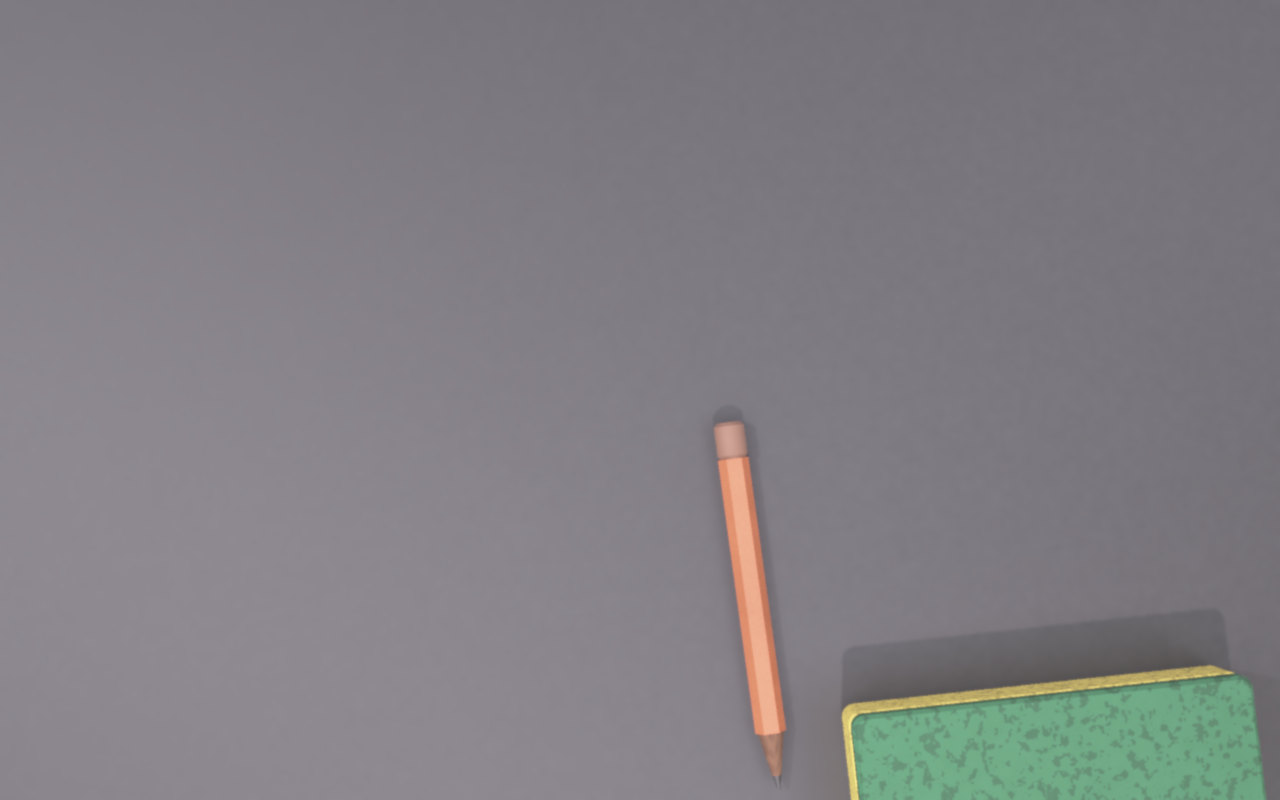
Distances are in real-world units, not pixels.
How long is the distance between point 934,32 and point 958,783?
0.663ft

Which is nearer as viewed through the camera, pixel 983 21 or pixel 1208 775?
pixel 1208 775

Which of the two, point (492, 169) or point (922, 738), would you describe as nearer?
point (922, 738)

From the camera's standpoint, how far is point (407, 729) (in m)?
0.434

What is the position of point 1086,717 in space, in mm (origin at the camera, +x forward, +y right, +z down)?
(410, 114, 81)

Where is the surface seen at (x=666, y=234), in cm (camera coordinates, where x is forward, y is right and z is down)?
(44.0, 0.7, -4.5)

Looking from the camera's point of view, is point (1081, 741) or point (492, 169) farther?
point (492, 169)

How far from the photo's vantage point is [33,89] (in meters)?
0.443

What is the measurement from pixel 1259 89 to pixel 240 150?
0.281m

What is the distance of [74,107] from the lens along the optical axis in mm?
442

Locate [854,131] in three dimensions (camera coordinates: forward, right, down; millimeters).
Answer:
(442, 59, -74)

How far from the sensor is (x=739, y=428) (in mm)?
430

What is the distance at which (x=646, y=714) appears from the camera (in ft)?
1.425

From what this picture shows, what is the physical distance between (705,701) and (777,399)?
0.276 feet

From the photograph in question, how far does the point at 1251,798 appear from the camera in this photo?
409 millimetres

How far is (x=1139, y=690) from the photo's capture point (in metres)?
0.410

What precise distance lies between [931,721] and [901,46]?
7.19 inches

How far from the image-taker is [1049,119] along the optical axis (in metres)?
0.442

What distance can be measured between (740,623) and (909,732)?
0.174ft

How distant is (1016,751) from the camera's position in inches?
16.13

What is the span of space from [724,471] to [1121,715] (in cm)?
12.0
